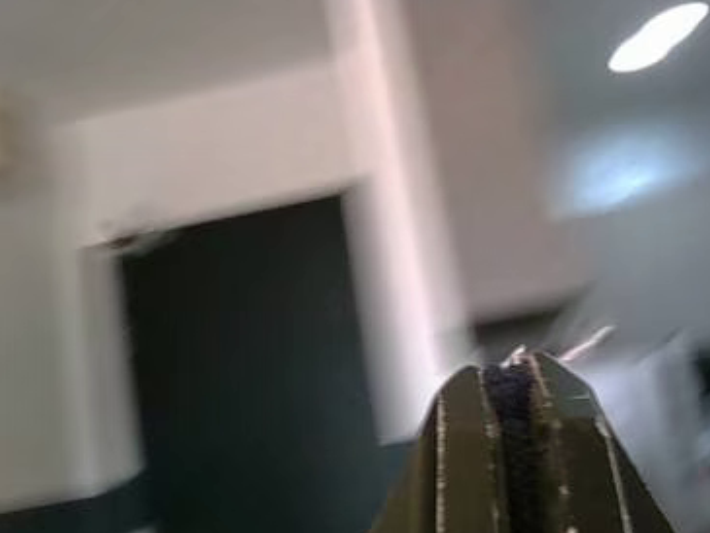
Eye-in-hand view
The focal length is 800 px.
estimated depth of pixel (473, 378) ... 90 millimeters
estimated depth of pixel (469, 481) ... 74 millimeters
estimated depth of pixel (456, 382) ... 89 millimeters
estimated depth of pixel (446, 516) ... 70 millimeters
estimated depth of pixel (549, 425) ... 79 millimeters
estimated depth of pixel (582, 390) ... 85 millimeters
